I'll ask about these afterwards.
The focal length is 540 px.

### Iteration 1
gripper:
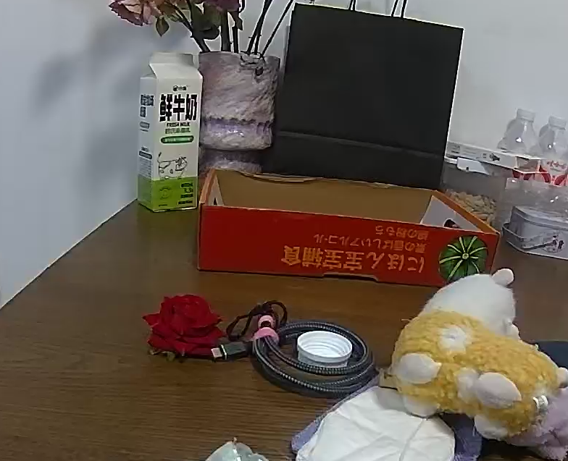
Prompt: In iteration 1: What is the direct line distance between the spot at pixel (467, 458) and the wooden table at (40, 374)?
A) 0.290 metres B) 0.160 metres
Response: A) 0.290 metres


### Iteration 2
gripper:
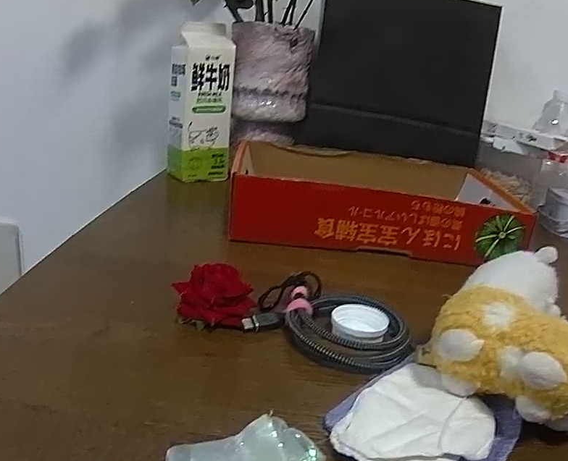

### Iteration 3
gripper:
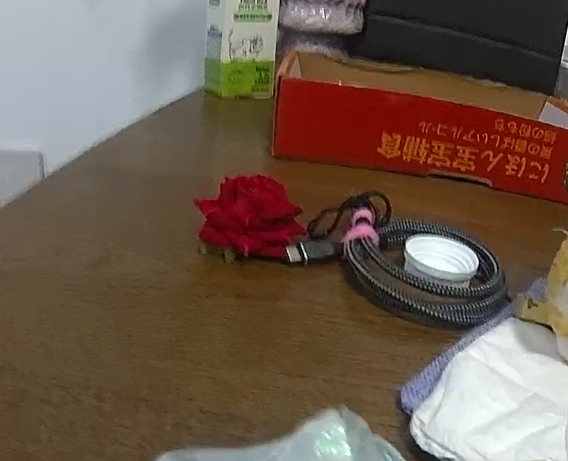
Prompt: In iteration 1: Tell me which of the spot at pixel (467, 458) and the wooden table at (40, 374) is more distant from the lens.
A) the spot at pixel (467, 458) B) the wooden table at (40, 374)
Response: B) the wooden table at (40, 374)


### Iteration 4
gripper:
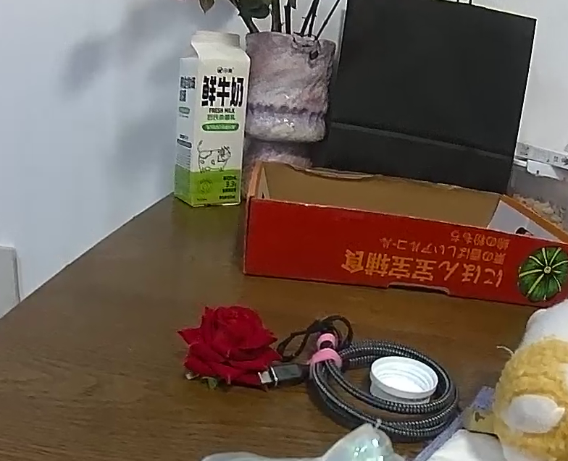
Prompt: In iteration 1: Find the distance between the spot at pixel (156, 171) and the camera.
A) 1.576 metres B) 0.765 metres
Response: B) 0.765 metres

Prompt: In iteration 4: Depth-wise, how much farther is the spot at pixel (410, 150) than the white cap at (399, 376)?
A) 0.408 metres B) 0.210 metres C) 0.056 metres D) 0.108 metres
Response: A) 0.408 metres


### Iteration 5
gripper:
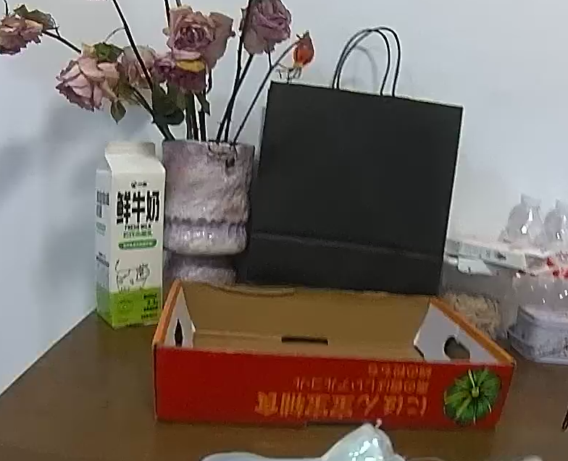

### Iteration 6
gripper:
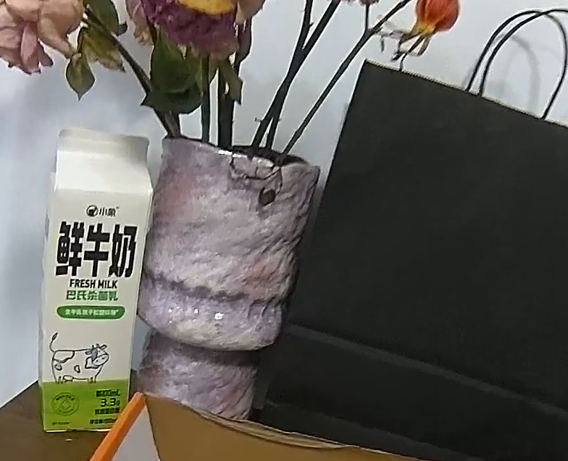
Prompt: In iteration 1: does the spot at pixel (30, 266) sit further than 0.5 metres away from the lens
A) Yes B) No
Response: A) Yes

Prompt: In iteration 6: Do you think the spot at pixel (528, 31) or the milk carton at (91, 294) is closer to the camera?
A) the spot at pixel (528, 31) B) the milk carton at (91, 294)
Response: B) the milk carton at (91, 294)

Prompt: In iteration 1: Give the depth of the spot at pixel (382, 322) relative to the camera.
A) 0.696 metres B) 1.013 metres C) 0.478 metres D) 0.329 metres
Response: C) 0.478 metres

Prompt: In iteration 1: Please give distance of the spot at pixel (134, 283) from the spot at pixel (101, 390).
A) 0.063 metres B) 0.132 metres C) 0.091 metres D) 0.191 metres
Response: D) 0.191 metres

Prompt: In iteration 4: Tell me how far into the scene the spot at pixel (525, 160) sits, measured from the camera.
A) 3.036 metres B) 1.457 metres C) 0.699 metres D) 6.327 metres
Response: C) 0.699 metres

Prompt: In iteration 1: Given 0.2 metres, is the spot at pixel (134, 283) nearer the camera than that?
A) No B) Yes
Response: A) No

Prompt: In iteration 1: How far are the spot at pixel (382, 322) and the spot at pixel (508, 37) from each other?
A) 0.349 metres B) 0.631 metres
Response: B) 0.631 metres

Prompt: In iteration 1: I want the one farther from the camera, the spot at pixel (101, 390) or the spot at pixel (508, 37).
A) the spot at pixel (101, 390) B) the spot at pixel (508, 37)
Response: B) the spot at pixel (508, 37)

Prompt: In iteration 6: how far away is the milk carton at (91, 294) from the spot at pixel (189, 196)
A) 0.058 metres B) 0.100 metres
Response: B) 0.100 metres

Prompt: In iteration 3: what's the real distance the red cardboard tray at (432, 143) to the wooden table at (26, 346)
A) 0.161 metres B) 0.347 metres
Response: B) 0.347 metres

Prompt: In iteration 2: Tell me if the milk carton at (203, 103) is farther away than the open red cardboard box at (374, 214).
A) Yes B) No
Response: A) Yes

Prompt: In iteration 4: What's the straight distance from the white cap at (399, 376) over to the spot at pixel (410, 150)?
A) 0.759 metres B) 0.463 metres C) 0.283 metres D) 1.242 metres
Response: B) 0.463 metres

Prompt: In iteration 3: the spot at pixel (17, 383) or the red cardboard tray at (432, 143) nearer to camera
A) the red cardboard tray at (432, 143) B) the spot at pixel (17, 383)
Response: B) the spot at pixel (17, 383)

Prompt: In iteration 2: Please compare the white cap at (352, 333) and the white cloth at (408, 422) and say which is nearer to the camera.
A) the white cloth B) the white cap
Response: A) the white cloth

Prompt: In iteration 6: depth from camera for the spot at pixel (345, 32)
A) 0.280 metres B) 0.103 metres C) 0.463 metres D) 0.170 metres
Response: C) 0.463 metres

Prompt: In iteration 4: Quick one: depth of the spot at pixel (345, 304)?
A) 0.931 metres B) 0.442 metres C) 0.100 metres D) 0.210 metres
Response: B) 0.442 metres

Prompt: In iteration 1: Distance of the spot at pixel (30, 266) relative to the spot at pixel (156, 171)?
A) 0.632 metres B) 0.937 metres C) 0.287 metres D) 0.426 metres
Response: D) 0.426 metres

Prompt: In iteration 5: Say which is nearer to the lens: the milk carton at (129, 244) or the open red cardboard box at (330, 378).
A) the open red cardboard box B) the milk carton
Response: A) the open red cardboard box

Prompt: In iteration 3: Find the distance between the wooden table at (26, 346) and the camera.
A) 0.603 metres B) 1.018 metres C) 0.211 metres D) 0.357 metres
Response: C) 0.211 metres

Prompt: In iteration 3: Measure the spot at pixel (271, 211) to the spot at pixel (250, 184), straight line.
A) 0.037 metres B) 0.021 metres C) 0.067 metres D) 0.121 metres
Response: B) 0.021 metres

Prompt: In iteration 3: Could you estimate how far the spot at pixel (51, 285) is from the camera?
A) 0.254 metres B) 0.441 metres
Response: A) 0.254 metres

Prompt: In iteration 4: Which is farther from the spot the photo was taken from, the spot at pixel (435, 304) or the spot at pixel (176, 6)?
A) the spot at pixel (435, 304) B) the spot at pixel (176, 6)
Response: B) the spot at pixel (176, 6)

